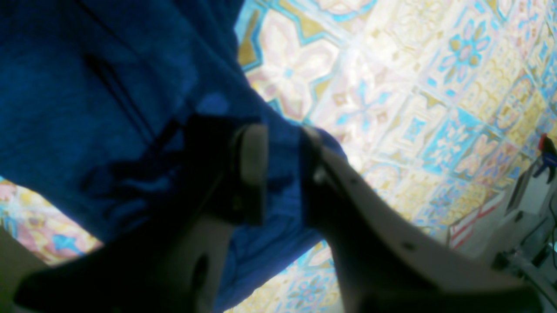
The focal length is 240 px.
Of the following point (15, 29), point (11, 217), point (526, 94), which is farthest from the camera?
point (526, 94)

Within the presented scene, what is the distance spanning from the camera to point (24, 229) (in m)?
0.151

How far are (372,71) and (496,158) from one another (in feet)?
1.132

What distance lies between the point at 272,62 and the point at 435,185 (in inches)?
12.61

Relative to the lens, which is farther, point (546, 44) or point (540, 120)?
point (540, 120)

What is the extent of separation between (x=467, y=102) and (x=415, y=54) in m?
0.126

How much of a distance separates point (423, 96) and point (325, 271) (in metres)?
0.259

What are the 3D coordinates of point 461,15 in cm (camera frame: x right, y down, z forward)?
(17.3, -13.3, 22.2)

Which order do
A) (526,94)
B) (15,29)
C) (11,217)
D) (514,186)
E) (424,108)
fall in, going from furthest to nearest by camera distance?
1. (514,186)
2. (526,94)
3. (424,108)
4. (11,217)
5. (15,29)

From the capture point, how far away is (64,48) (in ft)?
0.372

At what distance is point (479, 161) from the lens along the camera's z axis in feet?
1.223

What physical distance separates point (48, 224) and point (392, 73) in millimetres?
291

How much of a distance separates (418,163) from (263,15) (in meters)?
0.264

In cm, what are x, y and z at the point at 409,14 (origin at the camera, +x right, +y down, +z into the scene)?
(10.9, -11.9, 19.8)

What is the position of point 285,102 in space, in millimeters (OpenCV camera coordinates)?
(5, -43, 189)

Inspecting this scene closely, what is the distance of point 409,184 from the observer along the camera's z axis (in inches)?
12.62

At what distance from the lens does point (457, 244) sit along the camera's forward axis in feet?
1.688

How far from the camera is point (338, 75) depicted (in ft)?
0.645

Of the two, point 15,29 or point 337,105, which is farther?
point 337,105

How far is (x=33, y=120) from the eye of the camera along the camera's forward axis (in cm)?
11.9

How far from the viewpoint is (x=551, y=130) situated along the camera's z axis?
16.96 inches

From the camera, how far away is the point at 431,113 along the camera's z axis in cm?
27.1

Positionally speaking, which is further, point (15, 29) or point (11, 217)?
point (11, 217)
